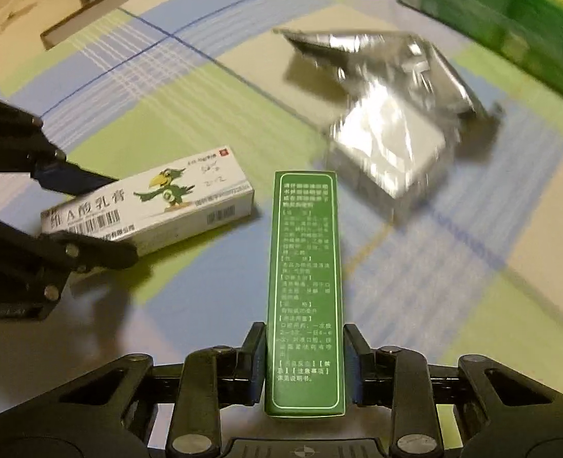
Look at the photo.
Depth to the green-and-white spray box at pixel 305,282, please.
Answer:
About 0.124 metres.
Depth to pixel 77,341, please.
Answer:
About 0.189 metres.
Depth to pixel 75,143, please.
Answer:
About 0.265 metres.
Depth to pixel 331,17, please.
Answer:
About 0.353 metres.
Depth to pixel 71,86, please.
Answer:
About 0.303 metres.
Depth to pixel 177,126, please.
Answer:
About 0.271 metres.
